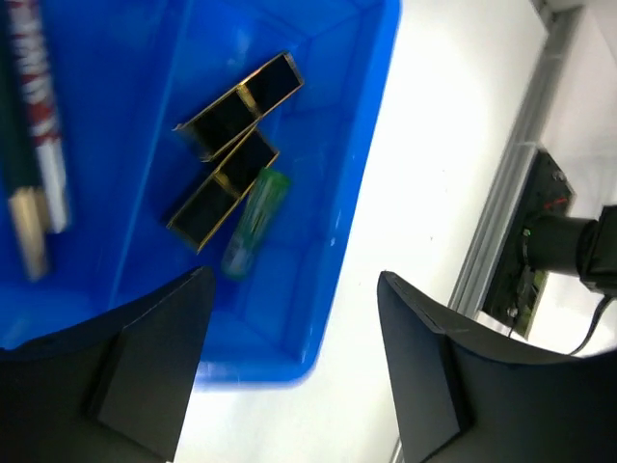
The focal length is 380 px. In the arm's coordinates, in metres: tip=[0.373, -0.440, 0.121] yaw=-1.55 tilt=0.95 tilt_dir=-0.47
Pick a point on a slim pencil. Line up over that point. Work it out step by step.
Slim pencil: pixel (43, 125)
Where the gripper would land: (214, 251)
Offset right in the picture ≈ -0.082 m
Offset up in the picture ≈ 0.062 m
Picture right, in the arm's axes = (cos(yaw), sin(yaw)) = (cos(-1.55), sin(-1.55)) = (0.021, -1.000)
Picture up, in the arm's axes = (-sin(yaw), cos(yaw)) = (1.000, 0.021)
Move = offset right × picture right + offset up × picture up = -0.082 × (0.021, -1.000) + 0.062 × (1.000, 0.021) = (0.060, 0.083) m
Target = tip + move = (0.373, -0.440) + (0.060, 0.083) = (0.433, -0.357) m
Length of the move = √(0.060² + 0.083²) = 0.102 m
Already lined up (within 0.02 m)? 0.102 ≥ 0.02, so no
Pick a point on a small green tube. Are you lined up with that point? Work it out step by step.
Small green tube: pixel (255, 220)
Where the gripper would land: (214, 251)
Offset right in the picture ≈ 0.016 m
Offset up in the picture ≈ 0.020 m
Picture right, in the arm's axes = (cos(yaw), sin(yaw)) = (cos(-1.55), sin(-1.55)) = (0.021, -1.000)
Picture up, in the arm's axes = (-sin(yaw), cos(yaw)) = (1.000, 0.021)
Move = offset right × picture right + offset up × picture up = 0.016 × (0.021, -1.000) + 0.020 × (1.000, 0.021) = (0.020, -0.016) m
Target = tip + move = (0.373, -0.440) + (0.020, -0.016) = (0.393, -0.456) m
Length of the move = √(0.020² + (-0.016)²) = 0.026 m
Lined up (within 0.02 m)? 0.026 ≥ 0.02, so no
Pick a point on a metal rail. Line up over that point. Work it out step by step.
Metal rail: pixel (512, 193)
Where the gripper would land: (214, 251)
Offset right in the picture ≈ 0.333 m
Offset up in the picture ≈ 0.043 m
Picture right, in the arm's axes = (cos(yaw), sin(yaw)) = (cos(-1.55), sin(-1.55)) = (0.021, -1.000)
Picture up, in the arm's axes = (-sin(yaw), cos(yaw)) = (1.000, 0.021)
Move = offset right × picture right + offset up × picture up = 0.333 × (0.021, -1.000) + 0.043 × (1.000, 0.021) = (0.050, -0.332) m
Target = tip + move = (0.373, -0.440) + (0.050, -0.332) = (0.423, -0.772) m
Length of the move = √(0.050² + (-0.332)²) = 0.336 m
Already lined up (within 0.02 m)? 0.336 ≥ 0.02, so no
